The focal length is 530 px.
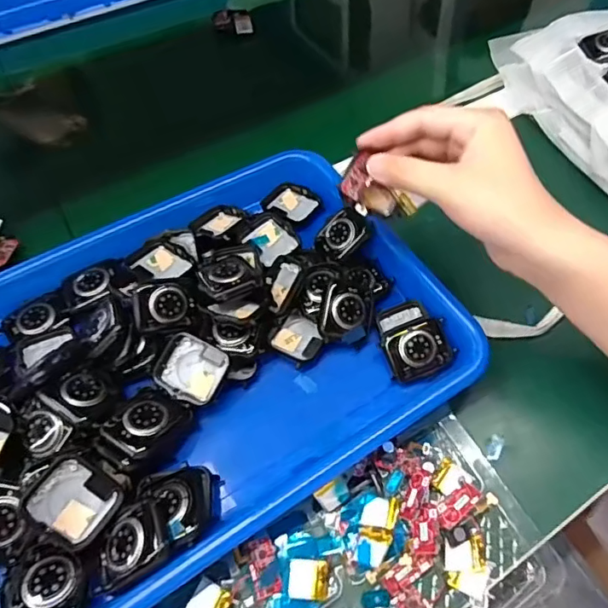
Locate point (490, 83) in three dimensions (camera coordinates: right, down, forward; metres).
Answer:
(0.193, -0.228, 0.511)

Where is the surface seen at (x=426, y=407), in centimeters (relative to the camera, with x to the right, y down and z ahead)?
(7.8, 6.4, 32.9)

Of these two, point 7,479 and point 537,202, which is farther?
point 7,479

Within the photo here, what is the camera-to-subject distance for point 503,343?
369 millimetres

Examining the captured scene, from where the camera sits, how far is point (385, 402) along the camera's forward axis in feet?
1.098

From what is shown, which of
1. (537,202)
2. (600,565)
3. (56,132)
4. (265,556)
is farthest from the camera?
(56,132)

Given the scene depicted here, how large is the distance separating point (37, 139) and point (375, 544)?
1177mm

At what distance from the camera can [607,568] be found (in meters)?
0.664

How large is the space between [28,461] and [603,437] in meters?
0.344

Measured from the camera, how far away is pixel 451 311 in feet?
1.122

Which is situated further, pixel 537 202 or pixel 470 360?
pixel 470 360

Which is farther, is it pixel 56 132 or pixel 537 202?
pixel 56 132

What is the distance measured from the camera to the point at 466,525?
30.2 centimetres

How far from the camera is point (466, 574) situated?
29.3 centimetres

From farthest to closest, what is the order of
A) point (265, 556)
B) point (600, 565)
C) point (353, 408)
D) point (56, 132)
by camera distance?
point (56, 132) → point (600, 565) → point (353, 408) → point (265, 556)

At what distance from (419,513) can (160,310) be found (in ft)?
0.659

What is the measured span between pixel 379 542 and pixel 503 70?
44.9 centimetres

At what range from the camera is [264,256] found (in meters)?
0.394

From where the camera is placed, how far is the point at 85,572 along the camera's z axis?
294mm

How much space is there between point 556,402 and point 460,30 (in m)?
0.842

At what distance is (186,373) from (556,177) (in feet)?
1.211

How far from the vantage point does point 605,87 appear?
405 millimetres

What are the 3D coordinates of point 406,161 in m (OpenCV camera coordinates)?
(0.061, -0.084, 0.300)
